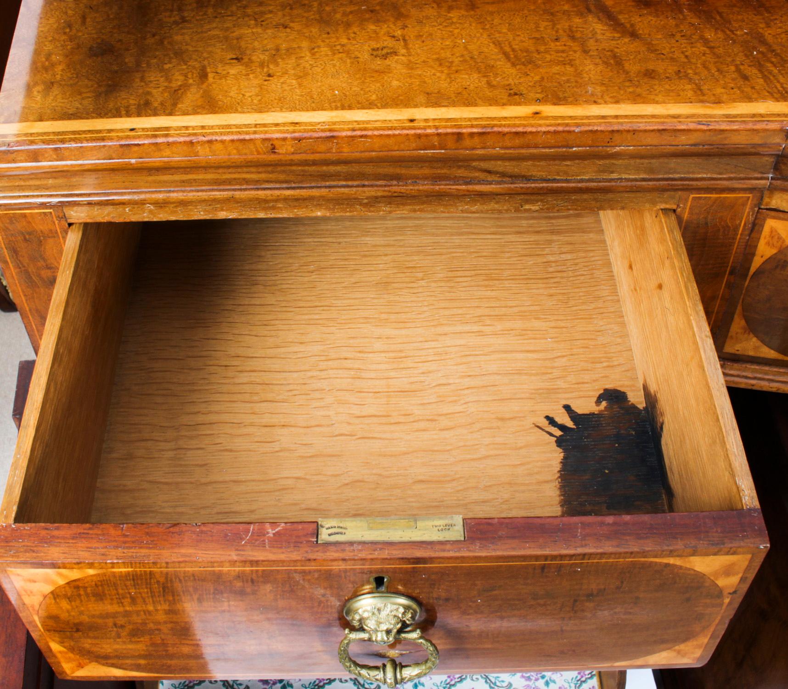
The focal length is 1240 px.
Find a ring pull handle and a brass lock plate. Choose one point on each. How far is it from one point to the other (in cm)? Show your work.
Ring pull handle: pixel (385, 631), depth ~ 61.3 cm
Brass lock plate: pixel (391, 529), depth ~ 59.5 cm
Offset in the image plane ~ 5.4 cm
Depth offset = 61.3 - 59.5 = 1.8 cm
Distance = sqrt(offset in the image plane**2 + depth offset**2) = sqrt(5.4**2 + 1.8**2) = 5.7 cm
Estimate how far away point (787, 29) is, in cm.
72.5
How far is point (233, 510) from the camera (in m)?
0.715
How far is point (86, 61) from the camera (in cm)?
70.4
